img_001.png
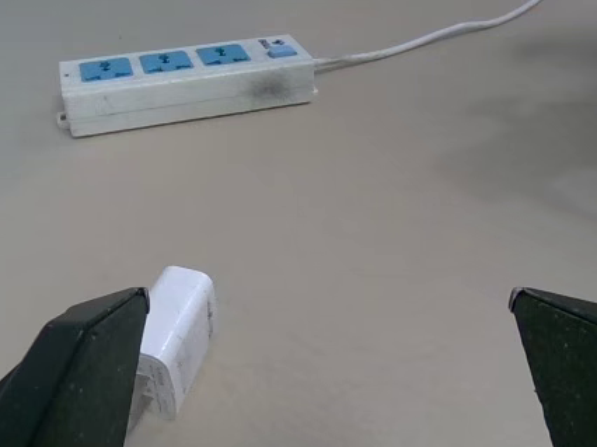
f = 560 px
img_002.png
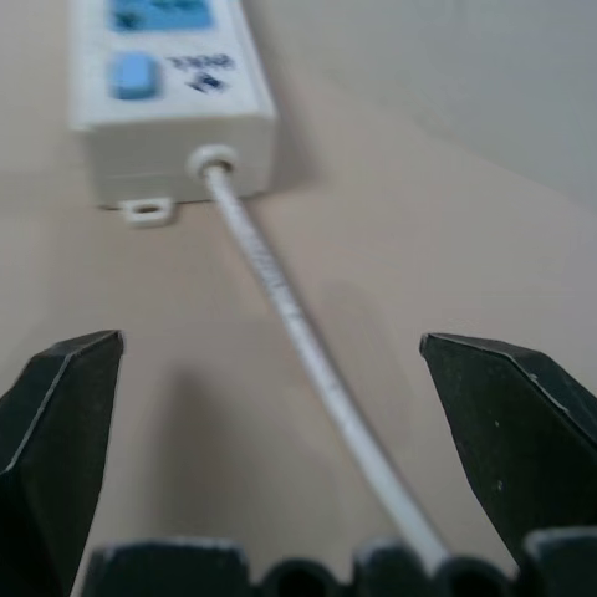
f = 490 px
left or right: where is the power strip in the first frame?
left
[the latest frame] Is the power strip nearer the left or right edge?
left
